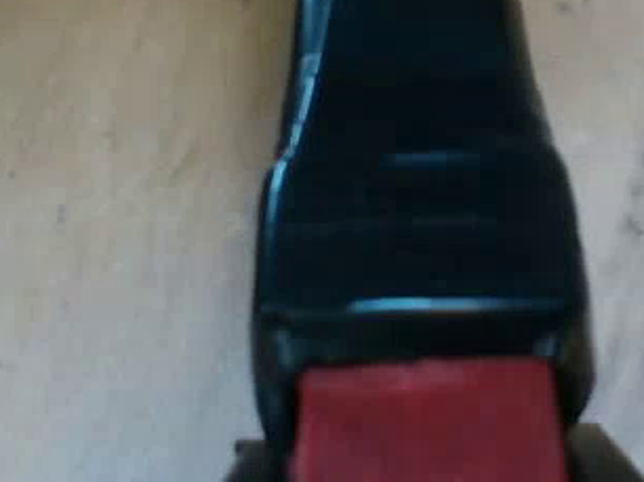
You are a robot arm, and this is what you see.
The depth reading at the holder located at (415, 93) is 0.112m.
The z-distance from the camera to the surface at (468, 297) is 0.098m.
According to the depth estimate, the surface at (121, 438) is 0.238m from the camera.
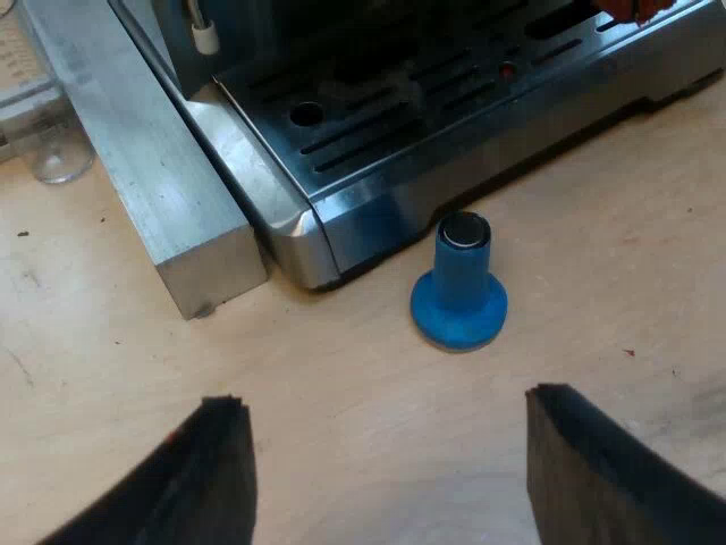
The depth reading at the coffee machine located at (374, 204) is 0.352m.
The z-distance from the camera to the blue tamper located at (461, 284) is 0.324m.
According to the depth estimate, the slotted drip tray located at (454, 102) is 0.378m from the camera.
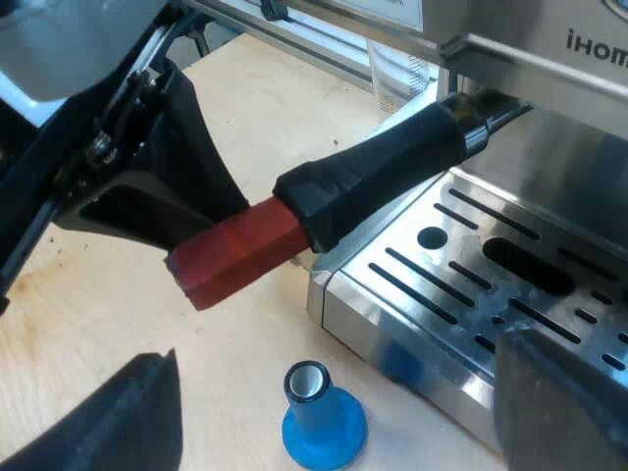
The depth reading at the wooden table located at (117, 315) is 0.450m.
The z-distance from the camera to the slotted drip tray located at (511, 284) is 0.345m.
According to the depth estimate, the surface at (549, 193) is 0.360m from the camera.
